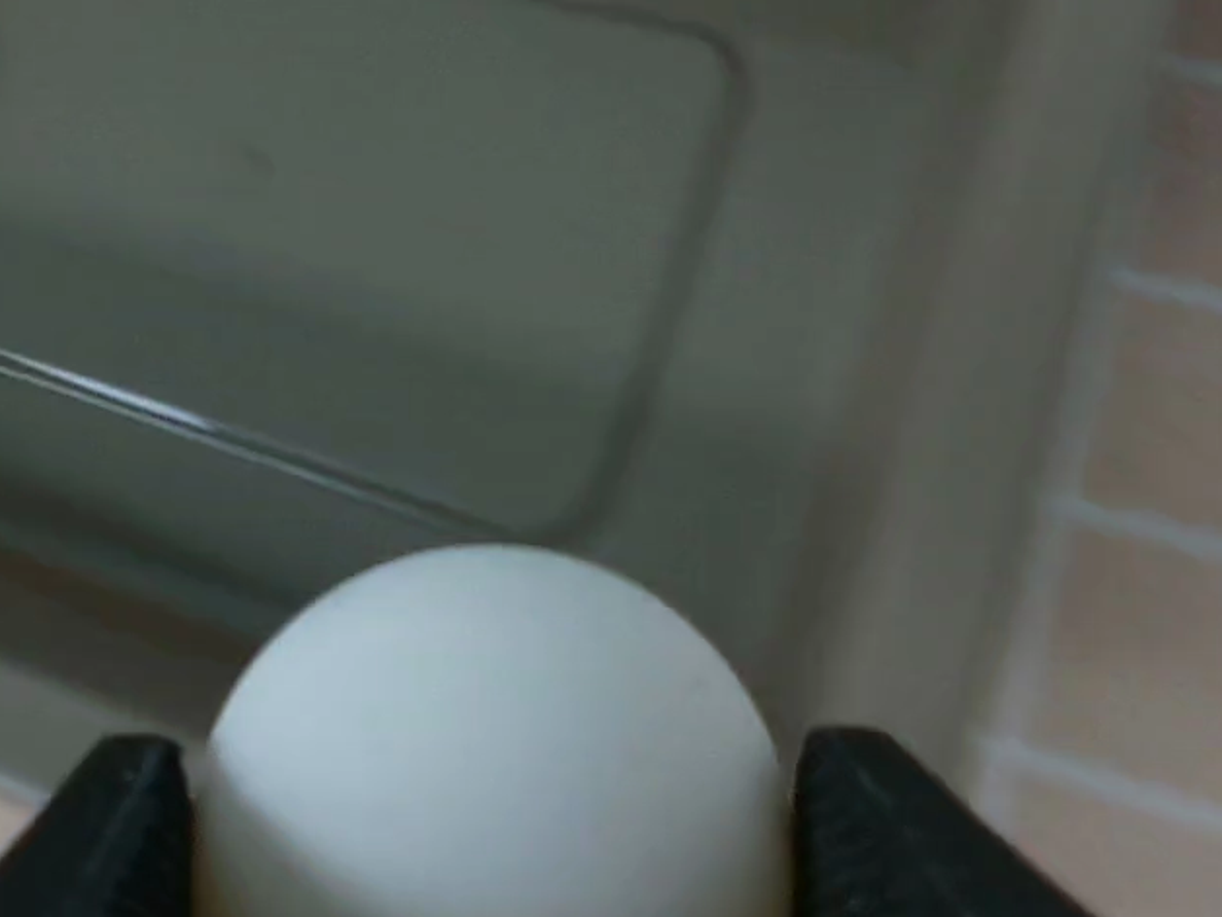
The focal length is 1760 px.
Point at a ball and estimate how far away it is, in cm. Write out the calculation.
Pixel: (493, 808)
Edges: (197, 809), (787, 809)
Span in the image = 787 - 197 = 590 px
Physical span ≈ 3.7 cm
Depth = focal length · physical span / span in the image = 1760 · 3.7 / 590 = 11.0 cm
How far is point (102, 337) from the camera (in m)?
0.322
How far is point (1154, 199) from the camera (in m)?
0.292
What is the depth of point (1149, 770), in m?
0.262
